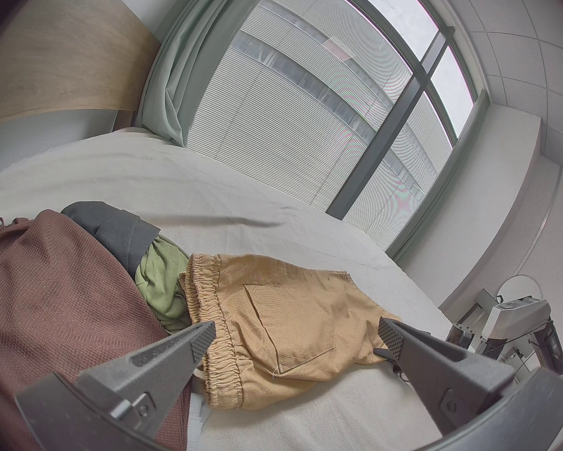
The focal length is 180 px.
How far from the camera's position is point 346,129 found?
118.2 cm

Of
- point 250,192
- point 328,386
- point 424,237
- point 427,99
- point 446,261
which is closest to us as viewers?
point 328,386

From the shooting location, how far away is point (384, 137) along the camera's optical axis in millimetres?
1216

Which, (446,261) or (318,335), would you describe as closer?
(318,335)

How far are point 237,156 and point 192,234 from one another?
0.87 m

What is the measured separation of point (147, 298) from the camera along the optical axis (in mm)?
158

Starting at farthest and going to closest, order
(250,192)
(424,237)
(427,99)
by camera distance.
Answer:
(424,237), (427,99), (250,192)

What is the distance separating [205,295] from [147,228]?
15.4cm

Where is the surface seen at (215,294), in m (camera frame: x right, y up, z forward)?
(-0.073, -0.074, 0.177)

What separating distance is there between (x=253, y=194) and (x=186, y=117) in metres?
0.60

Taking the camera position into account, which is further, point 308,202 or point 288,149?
point 308,202

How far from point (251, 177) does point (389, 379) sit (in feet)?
3.60

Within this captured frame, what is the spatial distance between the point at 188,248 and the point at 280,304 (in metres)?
0.18

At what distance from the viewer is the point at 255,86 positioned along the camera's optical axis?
2.900 ft

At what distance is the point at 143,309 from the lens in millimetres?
145

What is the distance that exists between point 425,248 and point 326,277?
1.92 metres

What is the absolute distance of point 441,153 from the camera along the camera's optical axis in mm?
1388

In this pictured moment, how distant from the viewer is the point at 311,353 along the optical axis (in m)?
0.18

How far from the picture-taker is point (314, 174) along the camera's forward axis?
1.29 m

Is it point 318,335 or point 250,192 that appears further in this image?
point 250,192

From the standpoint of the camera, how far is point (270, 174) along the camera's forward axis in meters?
1.19

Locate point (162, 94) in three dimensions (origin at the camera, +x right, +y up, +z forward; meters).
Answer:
(-0.575, 0.629, 0.634)

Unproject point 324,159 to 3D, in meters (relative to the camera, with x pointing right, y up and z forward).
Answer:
(0.315, 0.496, 1.257)
